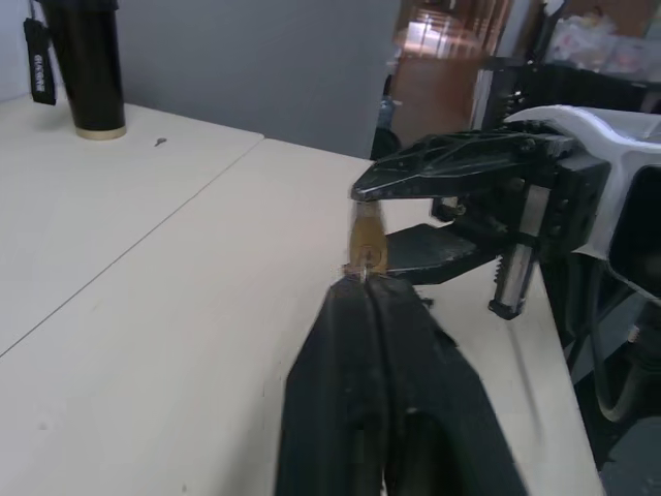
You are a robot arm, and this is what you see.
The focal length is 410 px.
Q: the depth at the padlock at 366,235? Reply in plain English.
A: About 0.107 m from the camera.
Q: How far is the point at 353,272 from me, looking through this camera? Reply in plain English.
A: I'd say 0.099 m.
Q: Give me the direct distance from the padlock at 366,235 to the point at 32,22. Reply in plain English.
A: Around 0.539 m, point to point.
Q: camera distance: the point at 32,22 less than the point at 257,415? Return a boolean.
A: False
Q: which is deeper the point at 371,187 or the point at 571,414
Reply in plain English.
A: Probably the point at 571,414.
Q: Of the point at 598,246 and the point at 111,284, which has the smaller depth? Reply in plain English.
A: Closer: the point at 598,246
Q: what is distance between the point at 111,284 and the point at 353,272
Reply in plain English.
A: Estimated: 0.291 m.
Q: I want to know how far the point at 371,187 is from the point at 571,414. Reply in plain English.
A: Close to 0.262 m.
